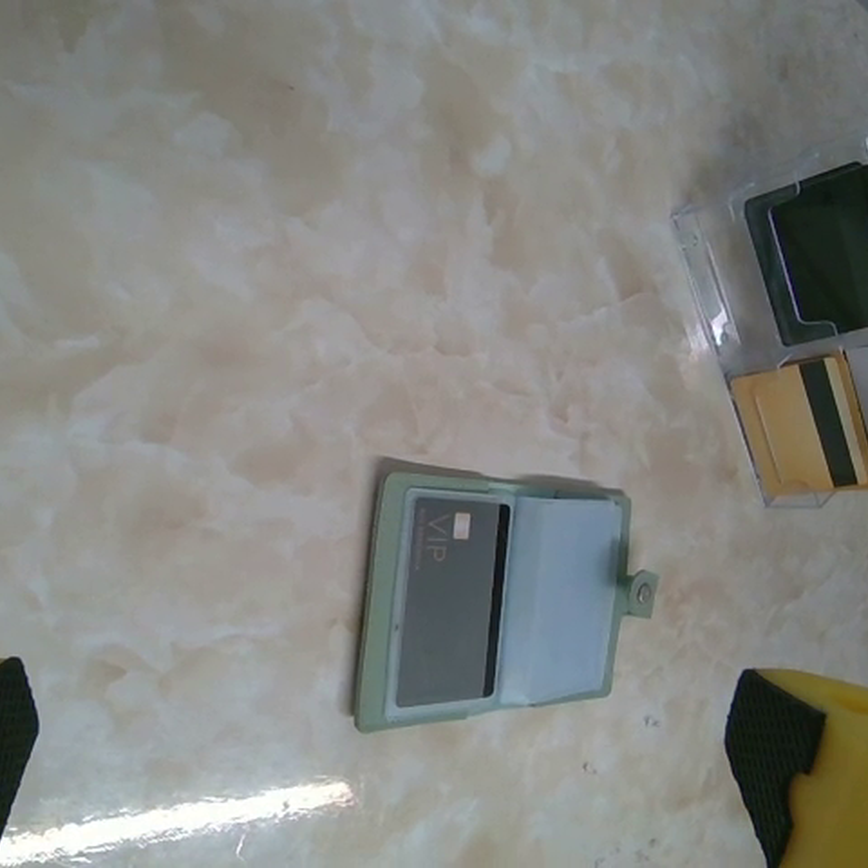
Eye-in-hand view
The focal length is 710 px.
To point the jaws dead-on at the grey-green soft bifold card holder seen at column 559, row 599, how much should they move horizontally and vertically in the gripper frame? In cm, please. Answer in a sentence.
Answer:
Aligning the claw with the grey-green soft bifold card holder seen at column 559, row 599 in the gripper's frame takes 8.4 cm to the right and 14.1 cm down.
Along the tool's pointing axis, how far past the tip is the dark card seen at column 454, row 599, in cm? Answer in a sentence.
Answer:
Looking down the gripper's axis, the fingertips are behind the dark card seen at column 454, row 599 by 17.2 cm.
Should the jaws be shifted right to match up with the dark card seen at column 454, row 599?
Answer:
Yes
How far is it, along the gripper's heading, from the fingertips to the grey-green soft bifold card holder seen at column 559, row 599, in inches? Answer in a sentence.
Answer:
The along-axis distance from the fingertips to the grey-green soft bifold card holder seen at column 559, row 599 works out to 7.8 in.
